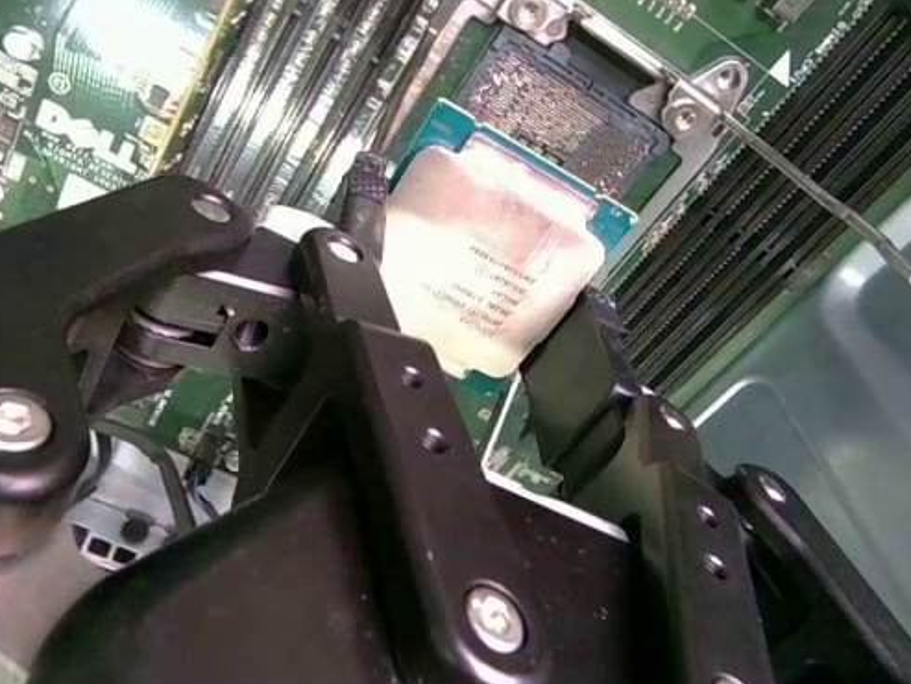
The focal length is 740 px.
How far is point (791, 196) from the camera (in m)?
0.192
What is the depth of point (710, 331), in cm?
21.5
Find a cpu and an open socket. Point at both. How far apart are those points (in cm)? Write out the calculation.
Cpu: pixel (494, 259), depth ~ 14.2 cm
Open socket: pixel (573, 109), depth ~ 17.9 cm
Offset across the image ~ 4.6 cm
Depth offset = 17.9 - 14.2 = 3.7 cm
Total distance = sqrt(offset across the image**2 + depth offset**2) = sqrt(4.6**2 + 3.7**2) = 5.9 cm
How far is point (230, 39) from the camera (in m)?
0.171
